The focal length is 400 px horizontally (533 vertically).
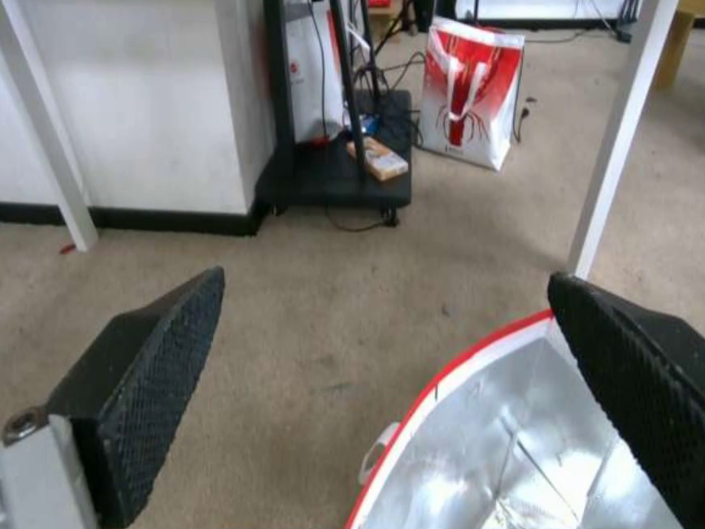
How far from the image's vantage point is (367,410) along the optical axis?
666 mm

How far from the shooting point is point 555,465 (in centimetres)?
43.8

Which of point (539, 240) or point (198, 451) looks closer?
point (198, 451)

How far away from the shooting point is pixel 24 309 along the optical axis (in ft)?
2.811

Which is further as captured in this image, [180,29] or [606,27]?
[606,27]

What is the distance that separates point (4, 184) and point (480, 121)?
133.9 centimetres

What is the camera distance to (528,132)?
1.450 metres

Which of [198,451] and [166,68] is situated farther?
[166,68]

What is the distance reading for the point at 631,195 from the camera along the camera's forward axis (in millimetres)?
1129

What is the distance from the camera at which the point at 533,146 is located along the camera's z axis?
1.364 m

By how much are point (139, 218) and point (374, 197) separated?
2.031ft

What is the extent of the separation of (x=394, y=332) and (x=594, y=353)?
69.3 cm

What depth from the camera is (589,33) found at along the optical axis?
2484mm

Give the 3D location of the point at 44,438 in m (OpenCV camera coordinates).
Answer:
(-0.050, 0.021, 0.062)

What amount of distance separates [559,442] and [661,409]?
1.305ft

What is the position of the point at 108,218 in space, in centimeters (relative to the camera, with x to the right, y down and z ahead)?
(-64.9, -9.2, 103.6)

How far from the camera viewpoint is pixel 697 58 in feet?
6.739

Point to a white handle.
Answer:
(374, 453)
